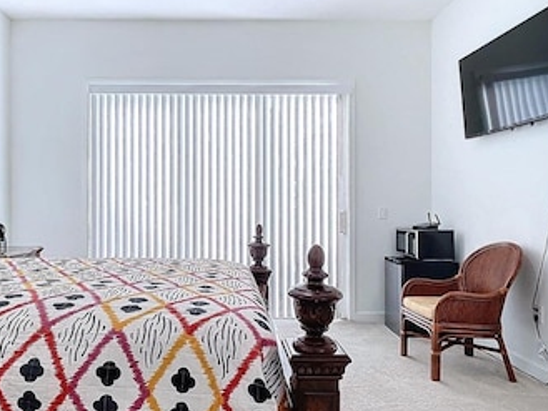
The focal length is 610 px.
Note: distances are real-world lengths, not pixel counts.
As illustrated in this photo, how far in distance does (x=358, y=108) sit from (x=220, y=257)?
1.83m

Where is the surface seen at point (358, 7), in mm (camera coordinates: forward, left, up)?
(5163, -696, 1653)

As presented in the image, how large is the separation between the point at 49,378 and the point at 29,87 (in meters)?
4.40

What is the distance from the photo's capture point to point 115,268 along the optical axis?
252 centimetres

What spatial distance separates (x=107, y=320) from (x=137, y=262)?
1.28 metres

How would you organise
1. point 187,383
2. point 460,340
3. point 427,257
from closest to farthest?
point 187,383, point 460,340, point 427,257

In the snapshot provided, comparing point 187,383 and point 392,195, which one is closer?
point 187,383

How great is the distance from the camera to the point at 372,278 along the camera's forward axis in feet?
18.3

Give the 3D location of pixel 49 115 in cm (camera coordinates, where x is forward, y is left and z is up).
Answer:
(529, 201, 80)

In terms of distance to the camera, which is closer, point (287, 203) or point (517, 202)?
point (517, 202)

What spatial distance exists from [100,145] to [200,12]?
1472 mm

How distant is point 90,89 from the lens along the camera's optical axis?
17.5 feet

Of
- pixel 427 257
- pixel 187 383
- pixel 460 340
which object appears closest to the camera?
pixel 187 383

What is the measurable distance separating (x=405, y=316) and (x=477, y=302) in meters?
0.68

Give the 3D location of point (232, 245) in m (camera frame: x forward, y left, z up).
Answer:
(5.55, 0.39, -0.37)

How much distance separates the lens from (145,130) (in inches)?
215

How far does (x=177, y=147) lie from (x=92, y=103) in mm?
860

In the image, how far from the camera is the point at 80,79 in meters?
5.30

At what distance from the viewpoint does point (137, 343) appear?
1.50 m

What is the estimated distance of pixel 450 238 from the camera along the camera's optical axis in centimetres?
513

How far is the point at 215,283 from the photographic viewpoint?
2122 millimetres

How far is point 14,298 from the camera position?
5.53 feet

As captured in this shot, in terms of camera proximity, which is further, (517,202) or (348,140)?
(348,140)
